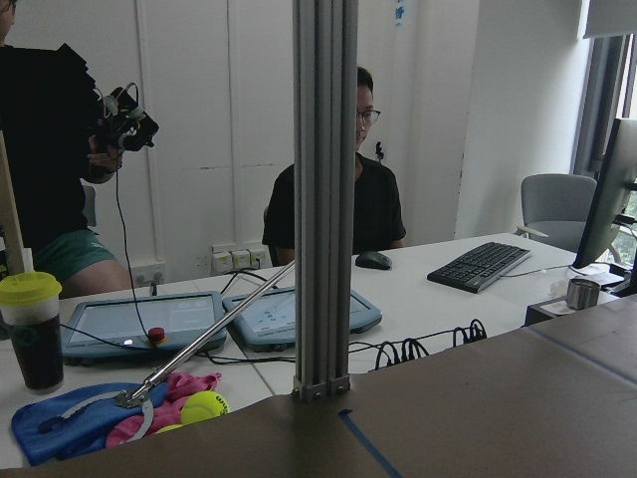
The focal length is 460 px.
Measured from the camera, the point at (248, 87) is 2.40 metres away.
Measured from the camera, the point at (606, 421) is 0.55 metres away.
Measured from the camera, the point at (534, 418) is 0.55 metres away.
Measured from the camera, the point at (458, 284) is 1.21 metres away.
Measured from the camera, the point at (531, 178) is 2.36 metres away.
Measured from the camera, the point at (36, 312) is 0.68 metres away.
